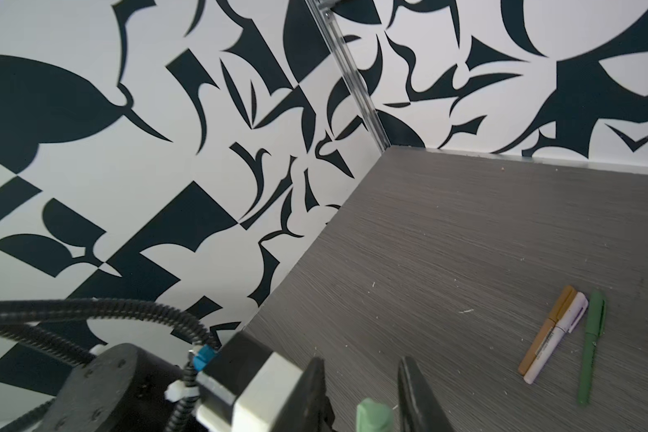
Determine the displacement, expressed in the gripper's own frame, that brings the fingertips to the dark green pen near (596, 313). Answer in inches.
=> 12.2 in to the right, 7.3 in down and 8.0 in forward
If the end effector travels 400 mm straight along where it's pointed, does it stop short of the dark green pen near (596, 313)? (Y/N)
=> N
